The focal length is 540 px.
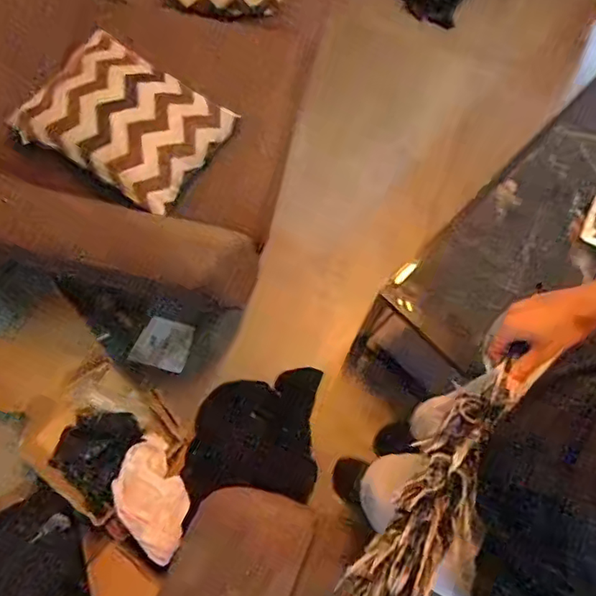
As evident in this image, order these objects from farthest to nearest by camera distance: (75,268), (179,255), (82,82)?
(75,268)
(179,255)
(82,82)

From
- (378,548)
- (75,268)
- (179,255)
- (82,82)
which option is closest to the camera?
(378,548)

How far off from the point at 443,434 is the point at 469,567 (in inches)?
5.31

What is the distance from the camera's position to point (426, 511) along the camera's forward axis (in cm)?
54.2

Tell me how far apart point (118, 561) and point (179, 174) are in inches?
35.65

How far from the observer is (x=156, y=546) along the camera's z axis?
1.163m

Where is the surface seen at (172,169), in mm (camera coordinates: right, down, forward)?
(-242, -249, 1040)

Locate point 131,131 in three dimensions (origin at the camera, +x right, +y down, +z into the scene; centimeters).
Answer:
(-30.9, -30.9, 99.6)

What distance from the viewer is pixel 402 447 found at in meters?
1.327

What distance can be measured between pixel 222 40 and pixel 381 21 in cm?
57.9

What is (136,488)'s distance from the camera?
1.176 metres

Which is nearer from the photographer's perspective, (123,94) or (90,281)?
(123,94)

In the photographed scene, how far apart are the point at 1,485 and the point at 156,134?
1.084m

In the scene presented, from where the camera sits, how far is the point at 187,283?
124.1cm

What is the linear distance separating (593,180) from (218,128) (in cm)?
74.1

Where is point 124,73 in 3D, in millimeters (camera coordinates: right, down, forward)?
(-329, -425, 1020)

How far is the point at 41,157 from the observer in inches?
44.30

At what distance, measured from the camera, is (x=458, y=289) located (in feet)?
3.258

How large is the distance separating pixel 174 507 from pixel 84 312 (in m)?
0.580

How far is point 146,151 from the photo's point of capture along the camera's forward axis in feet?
3.316

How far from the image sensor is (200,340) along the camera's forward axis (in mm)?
1543

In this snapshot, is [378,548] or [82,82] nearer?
[378,548]

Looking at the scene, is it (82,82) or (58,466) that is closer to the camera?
(82,82)
